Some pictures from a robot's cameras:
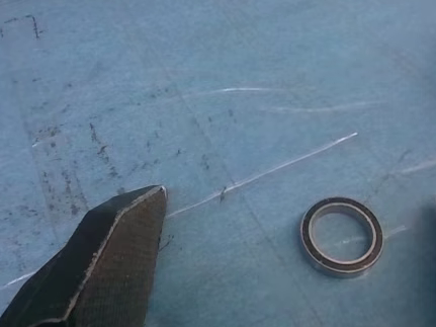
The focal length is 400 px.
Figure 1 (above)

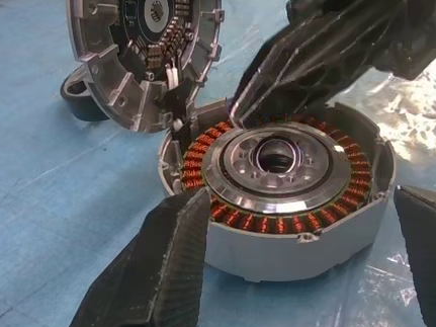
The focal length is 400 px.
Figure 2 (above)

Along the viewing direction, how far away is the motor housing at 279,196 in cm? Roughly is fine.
14 centimeters.
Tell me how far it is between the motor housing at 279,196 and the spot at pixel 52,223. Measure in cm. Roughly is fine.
approx 10 centimeters
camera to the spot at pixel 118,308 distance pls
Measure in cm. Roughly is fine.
6 centimeters from the camera.
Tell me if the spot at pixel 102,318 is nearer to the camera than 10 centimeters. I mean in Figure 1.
yes
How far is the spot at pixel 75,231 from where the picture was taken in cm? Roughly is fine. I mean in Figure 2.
Estimated at 17 centimeters.
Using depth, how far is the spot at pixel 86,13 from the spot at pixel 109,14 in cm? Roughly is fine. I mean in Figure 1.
About 1 centimeter.
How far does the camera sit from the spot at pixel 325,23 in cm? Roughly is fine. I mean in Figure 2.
14 centimeters, roughly.
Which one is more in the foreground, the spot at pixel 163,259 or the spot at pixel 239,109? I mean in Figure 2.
The spot at pixel 163,259 is closer.
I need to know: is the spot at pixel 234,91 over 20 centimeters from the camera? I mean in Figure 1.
no
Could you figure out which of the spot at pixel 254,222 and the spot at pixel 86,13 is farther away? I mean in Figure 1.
I think the spot at pixel 86,13.
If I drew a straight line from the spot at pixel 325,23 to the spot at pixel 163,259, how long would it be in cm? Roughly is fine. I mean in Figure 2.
Roughly 10 centimeters in a straight line.
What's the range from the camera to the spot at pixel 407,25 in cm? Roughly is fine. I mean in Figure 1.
It's about 15 centimeters away.
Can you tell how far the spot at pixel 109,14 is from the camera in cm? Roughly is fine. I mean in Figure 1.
It's roughly 16 centimeters from the lens.
